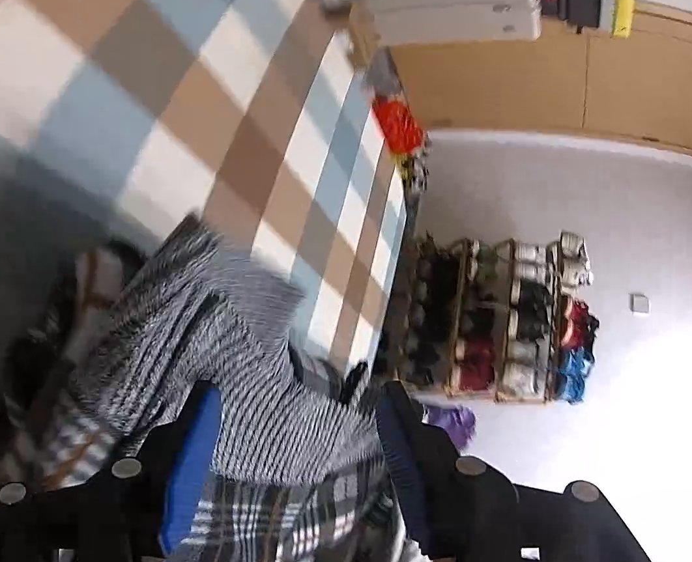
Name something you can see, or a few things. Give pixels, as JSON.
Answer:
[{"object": "black-white plaid garment", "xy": [245, 537]}]

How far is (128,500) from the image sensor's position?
0.060 meters

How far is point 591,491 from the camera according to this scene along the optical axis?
64 mm

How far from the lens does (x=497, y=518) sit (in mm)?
58

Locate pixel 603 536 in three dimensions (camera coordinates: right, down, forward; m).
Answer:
(0.050, 0.046, 0.052)

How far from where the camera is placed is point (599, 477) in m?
1.280

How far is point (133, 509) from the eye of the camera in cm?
5.9

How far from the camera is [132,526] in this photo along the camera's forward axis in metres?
0.053

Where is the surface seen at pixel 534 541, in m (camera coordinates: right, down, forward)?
(0.036, 0.046, 0.056)

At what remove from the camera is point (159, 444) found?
7.7 centimetres

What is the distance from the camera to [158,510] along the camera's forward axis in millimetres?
60
